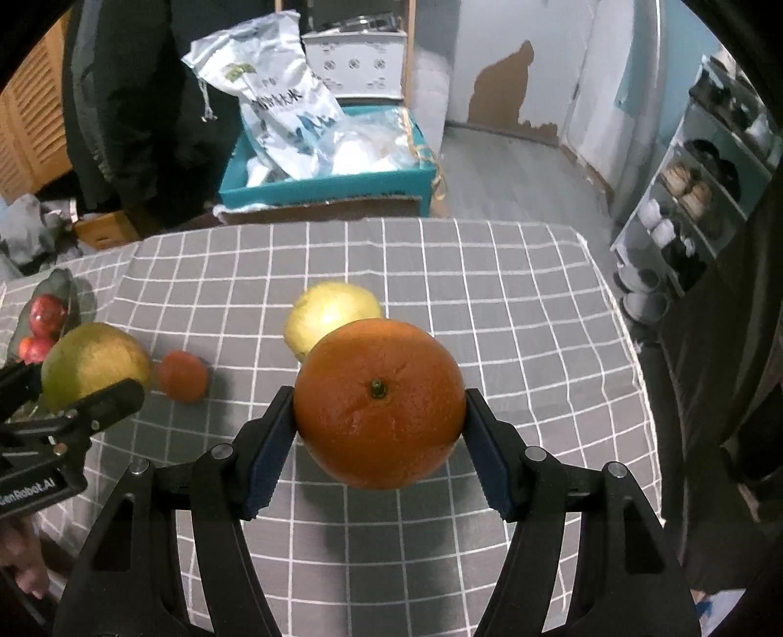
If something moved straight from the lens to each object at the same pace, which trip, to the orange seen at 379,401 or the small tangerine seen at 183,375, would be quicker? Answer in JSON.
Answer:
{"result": "the orange"}
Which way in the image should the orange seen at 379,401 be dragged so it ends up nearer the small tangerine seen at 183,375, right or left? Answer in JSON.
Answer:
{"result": "left"}
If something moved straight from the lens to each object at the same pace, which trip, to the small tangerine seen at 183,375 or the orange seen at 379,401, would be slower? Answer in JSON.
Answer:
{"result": "the small tangerine"}
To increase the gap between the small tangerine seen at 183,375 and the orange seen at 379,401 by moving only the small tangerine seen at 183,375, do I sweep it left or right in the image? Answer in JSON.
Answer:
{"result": "left"}
